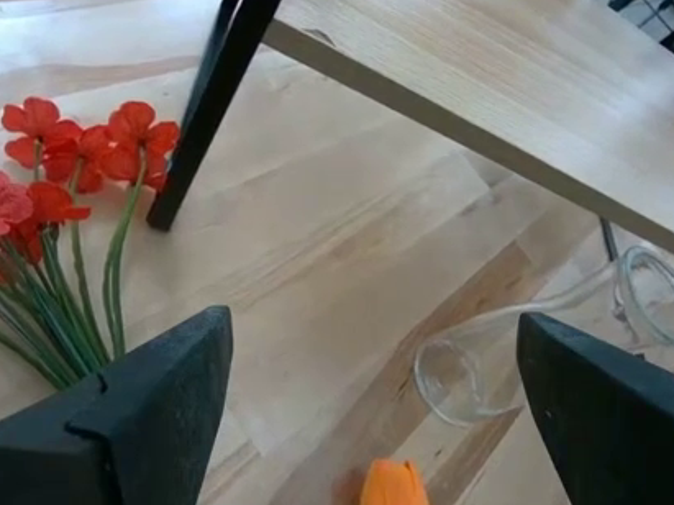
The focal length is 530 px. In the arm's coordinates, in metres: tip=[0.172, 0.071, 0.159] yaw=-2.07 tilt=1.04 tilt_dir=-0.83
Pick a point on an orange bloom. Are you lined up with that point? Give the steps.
Orange bloom: pixel (399, 500)
Spot straight below the gripper: (170, 483)
Error right in the picture ≈ 0.101 m
Error up in the picture ≈ -0.004 m
Picture right, in the arm's axes = (cos(yaw), sin(yaw)) = (cos(-2.07), sin(-2.07)) = (-0.479, -0.878)
Picture up, in the arm's axes = (-sin(yaw), cos(yaw)) = (0.878, -0.479)
Move = error right × picture right + error up × picture up = 0.101 × (-0.479, -0.878) + (-0.004) × (0.878, -0.479) = (-0.052, -0.087) m
Target = tip + move = (0.172, 0.071) + (-0.052, -0.087) = (0.120, -0.016) m
Length of the move = √((-0.052)² + (-0.087)²) = 0.101 m
Lined up (within 0.02 m)? 0.101 ≥ 0.02, so no
